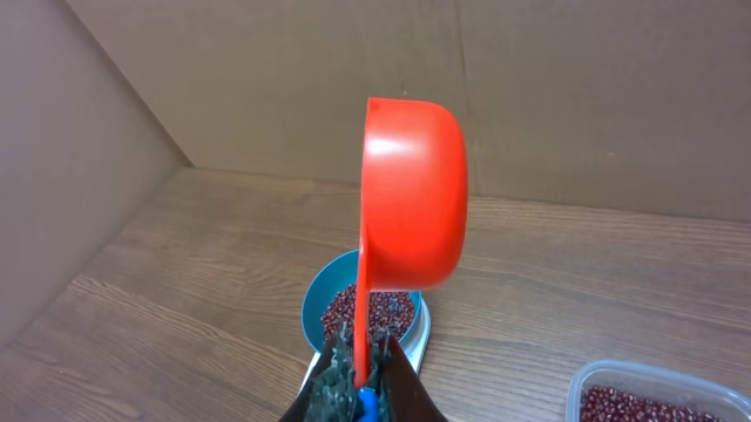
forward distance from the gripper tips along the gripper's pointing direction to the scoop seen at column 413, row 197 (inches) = 0.3
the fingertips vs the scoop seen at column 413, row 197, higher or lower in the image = lower
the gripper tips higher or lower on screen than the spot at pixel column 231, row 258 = lower
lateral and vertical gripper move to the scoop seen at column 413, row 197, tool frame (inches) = 0.4 right / 1.5 up
